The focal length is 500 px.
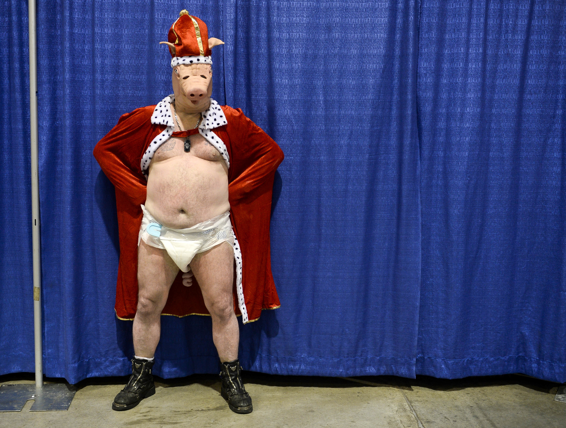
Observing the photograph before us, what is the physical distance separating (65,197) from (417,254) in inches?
71.3

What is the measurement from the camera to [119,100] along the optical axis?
2.54 meters

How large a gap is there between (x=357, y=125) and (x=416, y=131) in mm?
300

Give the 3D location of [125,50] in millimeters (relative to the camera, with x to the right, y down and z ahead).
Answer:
(-785, -813, 2508)

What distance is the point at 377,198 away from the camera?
8.66 feet

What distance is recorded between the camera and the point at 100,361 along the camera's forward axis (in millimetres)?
2680

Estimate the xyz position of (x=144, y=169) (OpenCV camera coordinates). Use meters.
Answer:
(-0.66, -0.22, 2.42)

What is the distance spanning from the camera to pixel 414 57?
99.8 inches

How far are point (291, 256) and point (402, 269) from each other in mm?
589

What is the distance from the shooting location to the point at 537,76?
262 centimetres

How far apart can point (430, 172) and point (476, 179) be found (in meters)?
0.25

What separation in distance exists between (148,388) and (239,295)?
67 centimetres

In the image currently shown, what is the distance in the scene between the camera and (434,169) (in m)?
2.63

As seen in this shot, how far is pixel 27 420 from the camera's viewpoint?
2352mm

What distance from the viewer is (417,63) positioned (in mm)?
2564

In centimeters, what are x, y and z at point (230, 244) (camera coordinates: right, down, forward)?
(-25, 15, 243)

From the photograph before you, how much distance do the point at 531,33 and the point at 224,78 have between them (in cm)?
159

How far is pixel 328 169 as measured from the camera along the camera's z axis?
2.62 metres
